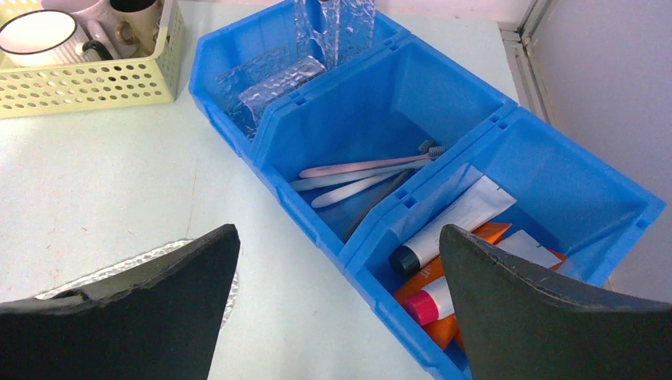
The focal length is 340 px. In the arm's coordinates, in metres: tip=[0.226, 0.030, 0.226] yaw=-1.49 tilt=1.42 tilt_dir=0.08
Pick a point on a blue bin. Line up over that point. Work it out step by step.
Blue bin: at (584, 210)
Going straight down, the gripper lands at: (341, 321)
Error right in the picture ~ 0.248 m
Error up in the picture ~ 0.096 m
Picture right, in the arm's axes = (cos(yaw), sin(yaw)) = (cos(-1.49), sin(-1.49)) = (0.081, -0.997)
Picture up, in the arm's axes = (-sin(yaw), cos(yaw)) = (0.997, 0.081)
Move = error right * picture right + error up * picture up = 0.248 * (0.081, -0.997) + 0.096 * (0.997, 0.081) = (0.116, -0.239) m
Target = tip + move = (0.226, 0.030) + (0.116, -0.239) = (0.342, -0.209) m
Distance to move = sqrt(0.116**2 + (-0.239)**2) = 0.266 m
Lined up before moving (within 0.02 m)? 0.266 >= 0.02, so no
